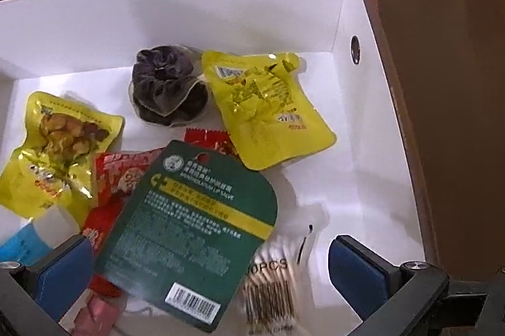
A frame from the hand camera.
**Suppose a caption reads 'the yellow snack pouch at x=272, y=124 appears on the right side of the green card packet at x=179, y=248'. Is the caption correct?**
yes

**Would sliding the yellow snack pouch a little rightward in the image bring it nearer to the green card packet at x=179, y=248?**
no

